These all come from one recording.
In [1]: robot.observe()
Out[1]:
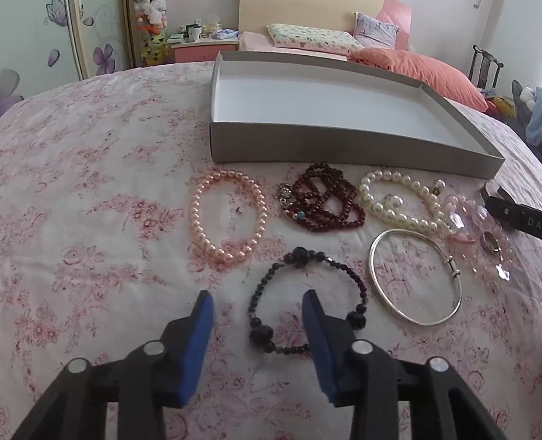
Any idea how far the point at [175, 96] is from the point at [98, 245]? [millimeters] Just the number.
206

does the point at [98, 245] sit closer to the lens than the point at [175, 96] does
yes

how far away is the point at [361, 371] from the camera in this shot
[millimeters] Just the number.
65

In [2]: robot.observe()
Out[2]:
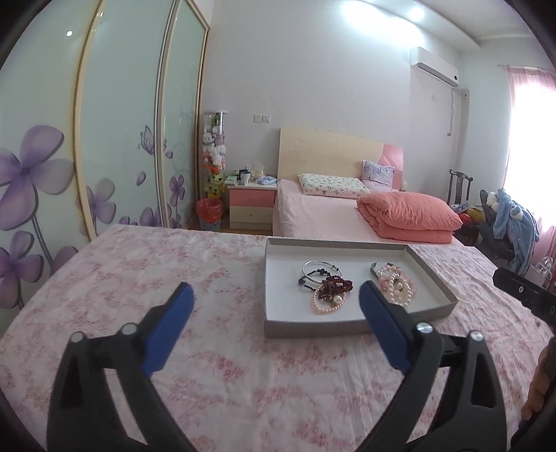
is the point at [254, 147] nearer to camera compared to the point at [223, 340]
no

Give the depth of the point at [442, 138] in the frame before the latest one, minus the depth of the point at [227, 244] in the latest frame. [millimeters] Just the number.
-170

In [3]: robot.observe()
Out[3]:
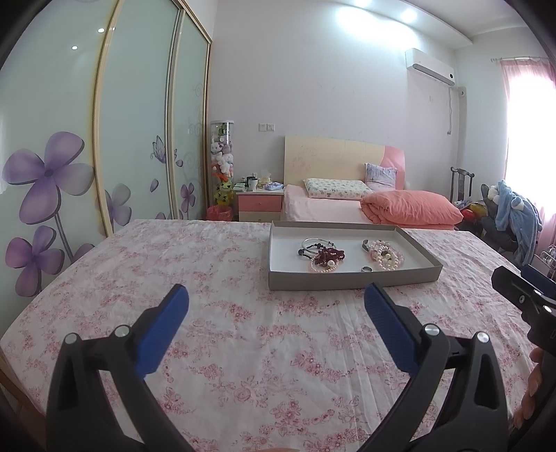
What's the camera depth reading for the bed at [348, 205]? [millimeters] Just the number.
1771

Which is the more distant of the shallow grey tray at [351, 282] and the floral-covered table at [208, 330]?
shallow grey tray

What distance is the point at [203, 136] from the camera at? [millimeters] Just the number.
2108

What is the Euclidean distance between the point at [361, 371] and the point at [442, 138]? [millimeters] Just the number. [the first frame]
324

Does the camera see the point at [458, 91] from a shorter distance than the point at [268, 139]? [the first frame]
no

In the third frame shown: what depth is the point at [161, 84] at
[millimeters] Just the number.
1100

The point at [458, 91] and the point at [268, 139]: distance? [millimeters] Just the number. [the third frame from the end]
1388

